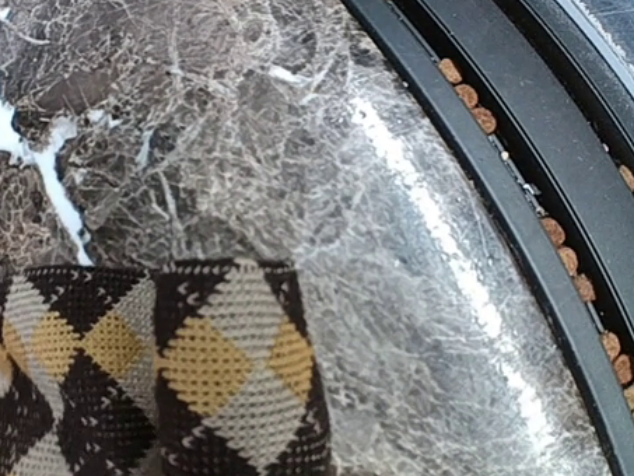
Query: Farther one, the spot at x=69, y=149 or the spot at x=24, y=368?
Result: The spot at x=69, y=149
Query: Please tell me the depth of the spot at x=574, y=429 as seen from the camera.
Result: 9.8 centimetres
Query: Give me the range from the camera to the spot at x=392, y=108.
Result: 12.0 centimetres
Query: How far does the spot at x=69, y=149 sit from the spot at x=553, y=354?
Result: 14.1 centimetres
Query: Between the spot at x=259, y=395 and the spot at x=392, y=108, how far is it?
Result: 8.0 centimetres
Query: How far does the spot at x=259, y=395 lie from the point of view of this shot?
Result: 7.3 centimetres
Query: I want to know how far the spot at x=237, y=196 is from the spot at x=24, y=368.
Result: 7.2 centimetres
